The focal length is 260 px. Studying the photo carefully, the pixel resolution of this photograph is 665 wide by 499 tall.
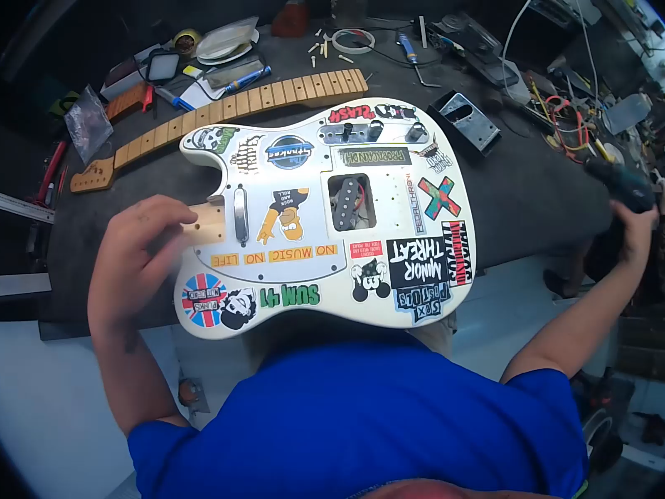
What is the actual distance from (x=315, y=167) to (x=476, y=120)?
11.53 inches

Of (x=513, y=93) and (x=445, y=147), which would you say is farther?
(x=513, y=93)

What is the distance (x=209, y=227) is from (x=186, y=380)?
3.864 ft

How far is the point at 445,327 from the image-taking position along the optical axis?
1.739ft

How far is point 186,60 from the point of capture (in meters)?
0.370

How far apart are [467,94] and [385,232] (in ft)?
1.216

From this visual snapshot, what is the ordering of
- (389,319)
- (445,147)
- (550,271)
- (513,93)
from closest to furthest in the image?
(389,319) → (445,147) → (513,93) → (550,271)

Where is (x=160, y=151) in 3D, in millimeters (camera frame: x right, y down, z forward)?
(-297, -167, 340)

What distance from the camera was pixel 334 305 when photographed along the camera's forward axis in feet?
0.916

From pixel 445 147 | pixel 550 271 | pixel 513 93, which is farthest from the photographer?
pixel 550 271

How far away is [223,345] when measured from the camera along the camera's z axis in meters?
1.021

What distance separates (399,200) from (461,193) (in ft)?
0.321

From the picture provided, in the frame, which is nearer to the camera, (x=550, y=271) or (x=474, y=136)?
(x=474, y=136)

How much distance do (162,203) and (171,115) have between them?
32.9cm

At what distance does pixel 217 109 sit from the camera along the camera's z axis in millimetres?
339

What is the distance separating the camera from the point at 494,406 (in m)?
0.175

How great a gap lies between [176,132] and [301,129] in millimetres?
226

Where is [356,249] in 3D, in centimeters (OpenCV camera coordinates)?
(2.7, 0.0, 29.0)

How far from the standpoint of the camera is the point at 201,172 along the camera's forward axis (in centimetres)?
36.5

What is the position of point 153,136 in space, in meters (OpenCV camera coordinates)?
(-0.317, -0.197, 0.334)

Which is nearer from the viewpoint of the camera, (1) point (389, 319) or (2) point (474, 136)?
(1) point (389, 319)

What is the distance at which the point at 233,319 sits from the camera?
0.264 metres

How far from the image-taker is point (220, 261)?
0.881 ft
